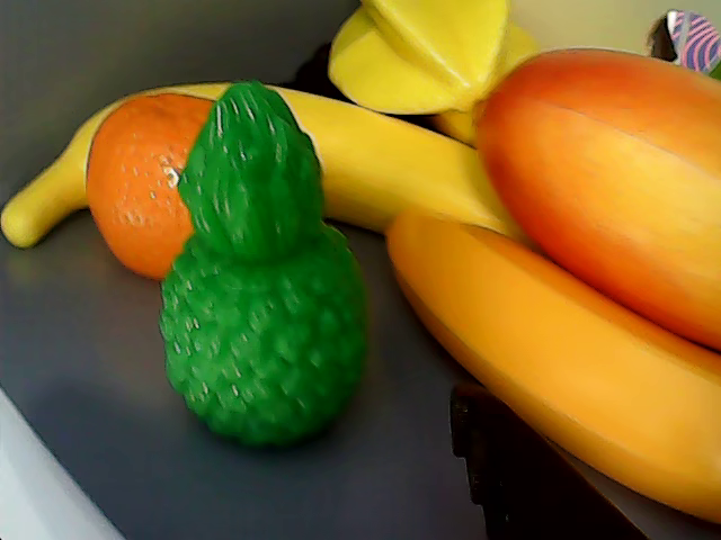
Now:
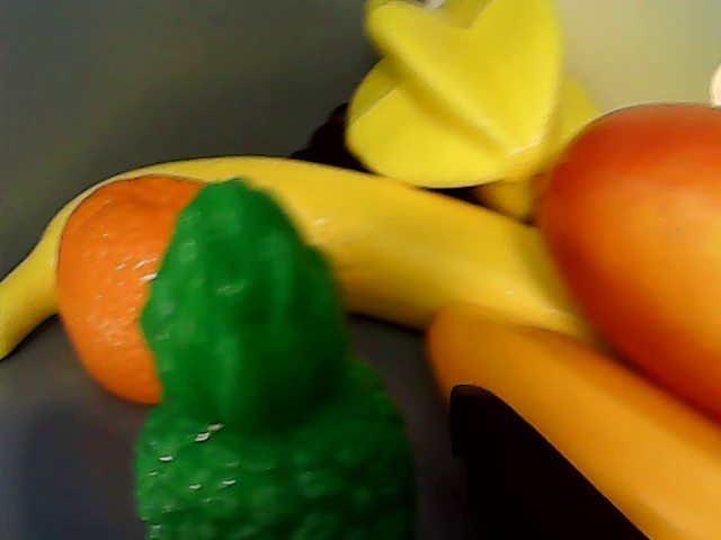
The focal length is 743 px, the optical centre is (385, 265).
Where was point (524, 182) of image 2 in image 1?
[469, 111]
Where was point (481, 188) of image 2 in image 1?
[437, 117]
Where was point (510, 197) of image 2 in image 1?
[461, 124]
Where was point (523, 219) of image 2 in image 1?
[468, 143]
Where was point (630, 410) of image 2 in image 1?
[533, 275]
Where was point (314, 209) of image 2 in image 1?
hidden
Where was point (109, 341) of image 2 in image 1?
[133, 222]
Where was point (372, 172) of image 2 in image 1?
[348, 100]
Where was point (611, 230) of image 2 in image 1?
[525, 141]
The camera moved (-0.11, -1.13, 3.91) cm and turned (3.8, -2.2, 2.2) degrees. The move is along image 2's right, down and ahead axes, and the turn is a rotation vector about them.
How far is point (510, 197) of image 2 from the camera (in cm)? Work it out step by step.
Same point in image 1: (461, 124)
Lens distortion: small
Without the rotation = (461, 124) rotated by (-3.8, 2.2, -2.2) degrees = (485, 171)
Disparity in y = 171 − 197 = -26 px
Pixels from centre = 171 − 265 = -94 px
Depth = (focal length × move down − pixels from centre × move ahead) ÷ disparity = (743 × (-1.13) − (-94) × 3.91) ÷ (-26) = (-839.59 − (-367.54)) ÷ (-26) = -472.05 ÷ (-26) = 18.2 cm
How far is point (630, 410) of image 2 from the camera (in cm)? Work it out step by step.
Same point in image 1: (533, 275)
Lens distortion: small
Without the rotation = (533, 275) rotated by (-3.8, 2.2, -2.2) degrees = (565, 318)
Disparity in y = 318 − 410 = -92 px
Pixels from centre = 318 − 265 = 53 px
Depth = (focal length × move down − pixels from centre × move ahead) ÷ disparity = (743 × (-1.13) − 53 × 3.91) ÷ (-92) = (-839.59 − 207.23) ÷ (-92) = -1046.82 ÷ (-92) = 11.4 cm
